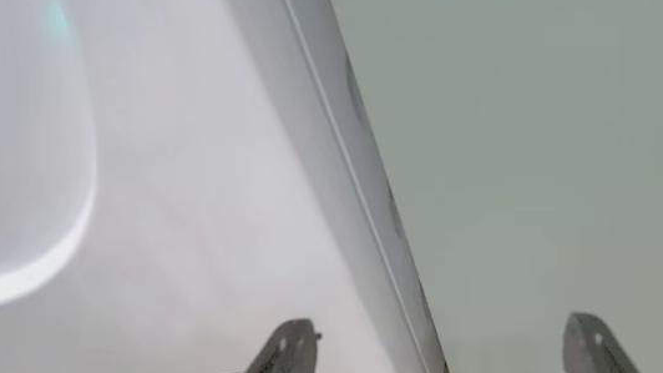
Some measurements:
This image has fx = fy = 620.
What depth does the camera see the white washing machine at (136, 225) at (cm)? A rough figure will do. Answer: approx. 36 cm
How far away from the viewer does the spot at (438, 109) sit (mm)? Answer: approx. 270 mm
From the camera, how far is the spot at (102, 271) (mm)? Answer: approx. 395 mm
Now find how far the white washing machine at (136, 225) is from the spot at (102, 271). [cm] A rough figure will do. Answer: approx. 6 cm
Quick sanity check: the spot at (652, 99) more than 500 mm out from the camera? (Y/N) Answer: N
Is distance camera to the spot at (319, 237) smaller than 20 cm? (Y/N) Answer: N
